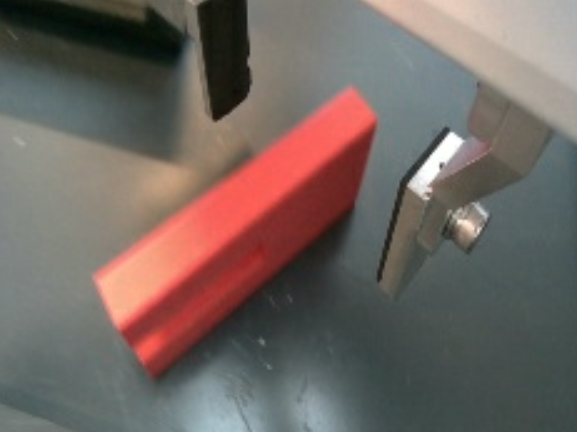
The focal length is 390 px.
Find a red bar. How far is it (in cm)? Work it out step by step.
Position in the image: (171, 288)
Edge pixels: (119, 330), (371, 141)
Size in the image = √((371 − 119)² + (330 − 141)²) = 315 px
Real size ≈ 9.8 cm
Depth = focal length × real size / size in the image = 390 × 9.8 / 315 = 12.1 cm
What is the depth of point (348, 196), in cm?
16.0
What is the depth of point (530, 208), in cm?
17.6
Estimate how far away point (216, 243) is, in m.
0.118
